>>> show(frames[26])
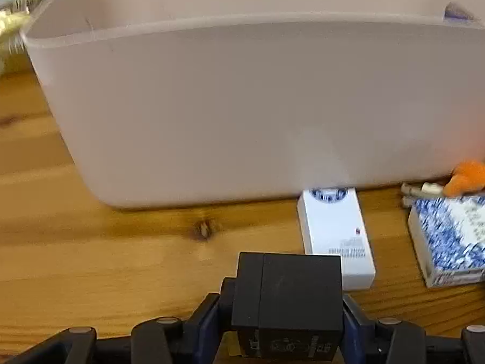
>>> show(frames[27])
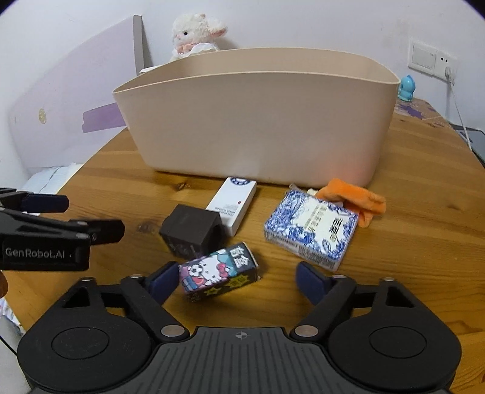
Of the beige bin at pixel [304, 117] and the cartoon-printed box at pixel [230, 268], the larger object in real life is the beige bin.
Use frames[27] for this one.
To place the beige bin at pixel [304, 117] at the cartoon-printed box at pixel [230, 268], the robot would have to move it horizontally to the left in the image.
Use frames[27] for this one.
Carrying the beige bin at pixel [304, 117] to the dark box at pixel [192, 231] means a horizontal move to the left in the frame.
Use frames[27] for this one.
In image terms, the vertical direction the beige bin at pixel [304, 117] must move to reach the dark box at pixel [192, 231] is down.
